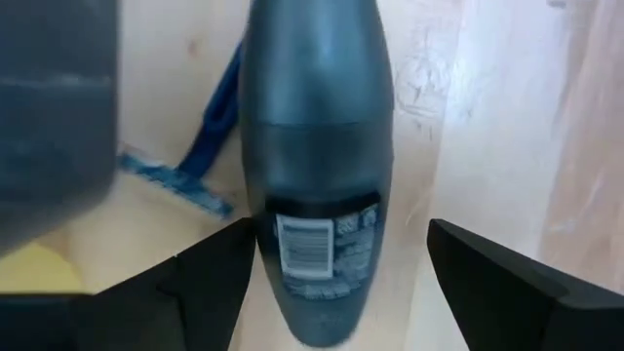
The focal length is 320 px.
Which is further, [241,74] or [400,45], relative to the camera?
[400,45]

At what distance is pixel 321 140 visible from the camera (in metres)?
0.080

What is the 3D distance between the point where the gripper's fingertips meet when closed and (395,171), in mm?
31

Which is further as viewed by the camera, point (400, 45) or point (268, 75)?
point (400, 45)

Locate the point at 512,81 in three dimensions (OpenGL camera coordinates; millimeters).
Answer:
(71, 34, -112)

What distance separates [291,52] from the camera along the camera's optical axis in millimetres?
75

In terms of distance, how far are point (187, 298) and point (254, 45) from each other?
60 millimetres

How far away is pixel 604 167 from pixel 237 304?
13.7 centimetres

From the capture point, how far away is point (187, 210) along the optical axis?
4.97 inches

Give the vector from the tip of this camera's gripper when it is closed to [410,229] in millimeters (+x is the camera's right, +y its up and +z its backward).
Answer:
(27, -2, -13)

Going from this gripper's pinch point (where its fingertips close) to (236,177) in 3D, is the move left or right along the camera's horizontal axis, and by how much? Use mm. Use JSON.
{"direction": "left", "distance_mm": 40}

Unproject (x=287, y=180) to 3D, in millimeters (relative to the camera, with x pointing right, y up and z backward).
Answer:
(-7, -1, -84)

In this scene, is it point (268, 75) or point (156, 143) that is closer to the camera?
point (268, 75)

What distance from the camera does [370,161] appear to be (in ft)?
0.279

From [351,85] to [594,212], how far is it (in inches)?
4.33

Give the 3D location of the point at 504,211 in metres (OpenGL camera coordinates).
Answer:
(0.073, -0.013, -0.119)

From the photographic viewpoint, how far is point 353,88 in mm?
77

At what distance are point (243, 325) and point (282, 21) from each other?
117mm

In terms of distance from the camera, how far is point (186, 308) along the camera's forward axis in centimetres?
6.2

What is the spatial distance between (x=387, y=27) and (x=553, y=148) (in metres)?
0.075

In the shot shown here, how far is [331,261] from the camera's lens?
9.3cm

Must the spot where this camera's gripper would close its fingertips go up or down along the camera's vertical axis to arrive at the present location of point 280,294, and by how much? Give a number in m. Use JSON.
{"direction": "down", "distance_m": 0.021}

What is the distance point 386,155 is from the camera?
93mm

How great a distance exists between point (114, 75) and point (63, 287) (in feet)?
0.304

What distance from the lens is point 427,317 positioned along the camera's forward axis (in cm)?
12.7
